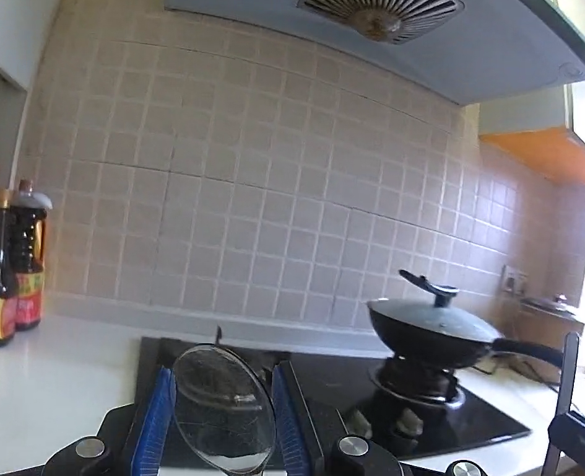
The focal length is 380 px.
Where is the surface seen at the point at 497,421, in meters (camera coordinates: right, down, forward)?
(0.424, 0.337, 0.612)

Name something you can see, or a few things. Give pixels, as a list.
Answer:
- steel spoon (225, 405)

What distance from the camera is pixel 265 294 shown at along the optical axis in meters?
0.894

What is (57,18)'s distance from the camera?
2.199ft

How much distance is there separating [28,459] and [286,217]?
73.0 centimetres

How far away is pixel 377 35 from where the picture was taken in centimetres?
73.5

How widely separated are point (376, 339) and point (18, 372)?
847 mm

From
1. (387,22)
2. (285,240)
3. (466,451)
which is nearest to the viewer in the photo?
(466,451)

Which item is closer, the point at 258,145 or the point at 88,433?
the point at 88,433

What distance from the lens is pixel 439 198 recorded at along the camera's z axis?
1.052 metres

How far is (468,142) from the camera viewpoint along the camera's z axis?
1.080m

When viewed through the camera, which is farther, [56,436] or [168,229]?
[168,229]

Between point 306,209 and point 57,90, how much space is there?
0.648m

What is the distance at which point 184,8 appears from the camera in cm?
75.9

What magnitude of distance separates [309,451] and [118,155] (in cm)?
81.3

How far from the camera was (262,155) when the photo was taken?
86.7 centimetres

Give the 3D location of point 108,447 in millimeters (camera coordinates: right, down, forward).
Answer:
(-39, 45, 67)

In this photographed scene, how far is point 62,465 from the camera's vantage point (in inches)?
2.23
